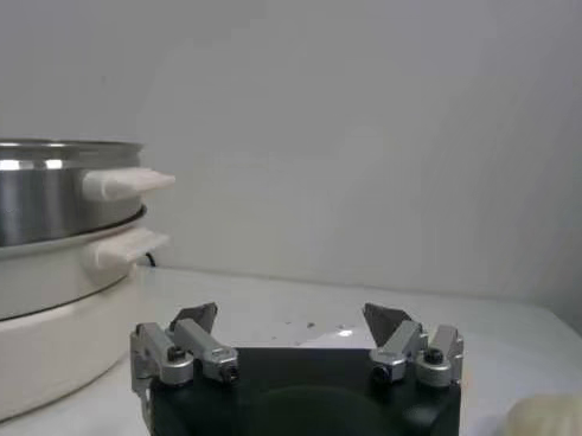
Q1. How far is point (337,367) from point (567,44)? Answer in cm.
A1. roughly 57.9 centimetres

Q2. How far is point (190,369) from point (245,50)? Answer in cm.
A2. roughly 55.8 centimetres

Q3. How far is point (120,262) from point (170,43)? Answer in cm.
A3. roughly 44.1 centimetres

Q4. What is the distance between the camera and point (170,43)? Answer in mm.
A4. Around 617 millimetres.

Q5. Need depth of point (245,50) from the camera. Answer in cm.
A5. It's about 60.2 centimetres away.

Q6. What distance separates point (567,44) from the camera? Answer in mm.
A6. Roughly 527 millimetres from the viewpoint.

